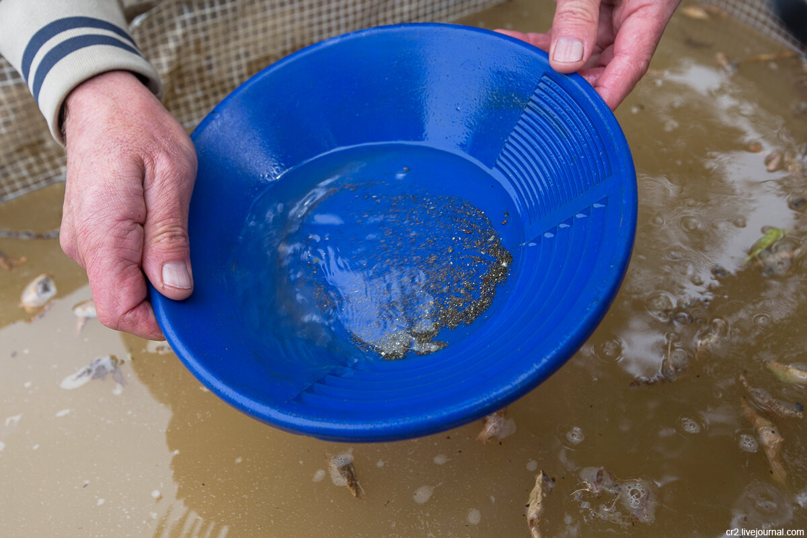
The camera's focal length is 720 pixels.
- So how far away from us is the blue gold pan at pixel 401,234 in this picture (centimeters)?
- 40.5 centimeters from the camera.
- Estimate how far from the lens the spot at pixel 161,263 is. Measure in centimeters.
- 34.7 centimeters.
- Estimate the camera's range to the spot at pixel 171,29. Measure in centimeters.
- Maybe 53.2 centimeters.
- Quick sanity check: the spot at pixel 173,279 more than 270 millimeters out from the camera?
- Yep
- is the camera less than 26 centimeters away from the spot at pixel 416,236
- Nope
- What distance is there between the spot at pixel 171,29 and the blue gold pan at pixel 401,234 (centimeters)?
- 26.5 centimeters or so.
